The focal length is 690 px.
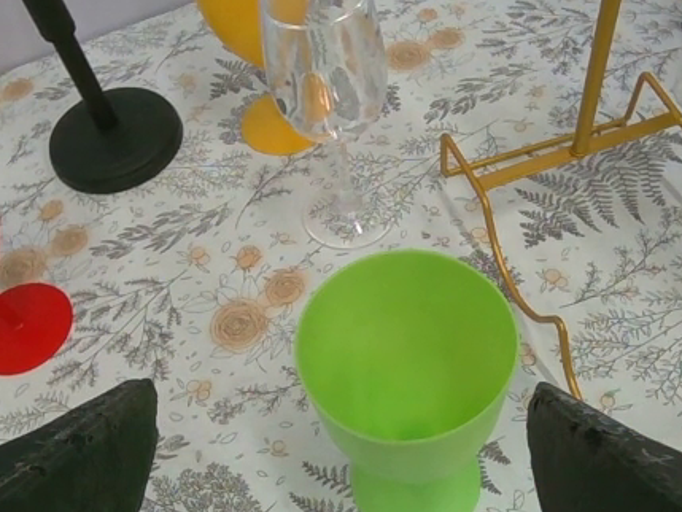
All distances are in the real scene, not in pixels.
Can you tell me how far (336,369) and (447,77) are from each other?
1.189 feet

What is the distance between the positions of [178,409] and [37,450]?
0.344 metres

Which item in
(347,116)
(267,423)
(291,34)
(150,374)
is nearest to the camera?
(291,34)

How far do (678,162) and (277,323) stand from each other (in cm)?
31.4

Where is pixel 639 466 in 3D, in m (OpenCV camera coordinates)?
(0.042, 0.029, 0.092)

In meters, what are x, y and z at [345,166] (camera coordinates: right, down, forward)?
(0.003, -0.060, 0.472)

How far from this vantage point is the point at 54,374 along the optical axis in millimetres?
455

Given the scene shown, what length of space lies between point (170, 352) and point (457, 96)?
1.006 feet

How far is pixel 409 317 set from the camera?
0.299 metres

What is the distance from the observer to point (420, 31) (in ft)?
2.040

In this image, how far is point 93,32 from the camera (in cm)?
67.0

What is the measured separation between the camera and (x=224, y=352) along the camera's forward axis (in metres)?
0.450

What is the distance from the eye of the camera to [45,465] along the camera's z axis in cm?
9.4

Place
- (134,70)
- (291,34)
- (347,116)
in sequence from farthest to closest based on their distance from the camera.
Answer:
(134,70)
(347,116)
(291,34)

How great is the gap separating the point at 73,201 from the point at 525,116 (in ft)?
1.191

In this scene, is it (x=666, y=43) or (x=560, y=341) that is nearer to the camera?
(x=560, y=341)

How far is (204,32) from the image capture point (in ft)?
2.149

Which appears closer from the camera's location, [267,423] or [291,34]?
[291,34]

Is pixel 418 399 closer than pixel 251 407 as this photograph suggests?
Yes

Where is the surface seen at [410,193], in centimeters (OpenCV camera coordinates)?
(5.2, -4.6, 51.3)

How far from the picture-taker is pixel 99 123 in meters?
0.554

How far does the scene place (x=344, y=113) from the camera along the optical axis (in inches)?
15.22

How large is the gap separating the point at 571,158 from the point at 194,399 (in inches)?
11.61
